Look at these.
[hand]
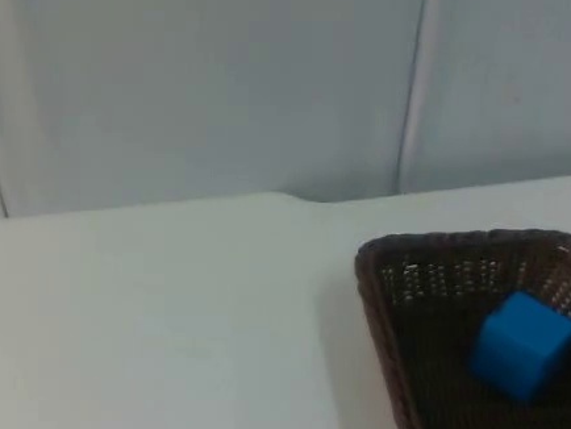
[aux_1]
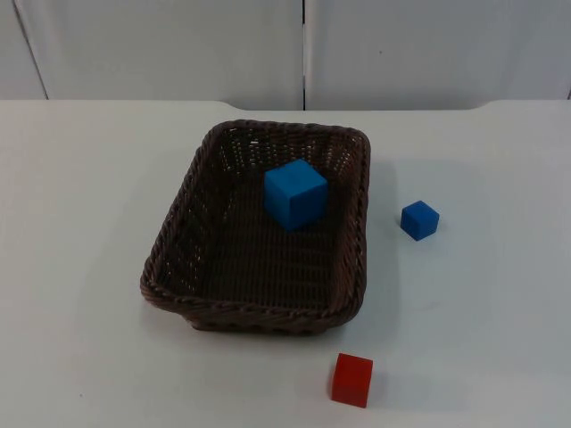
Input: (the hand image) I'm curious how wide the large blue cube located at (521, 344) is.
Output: 6.0 centimetres
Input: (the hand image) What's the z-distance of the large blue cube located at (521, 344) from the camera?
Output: 57.1 centimetres
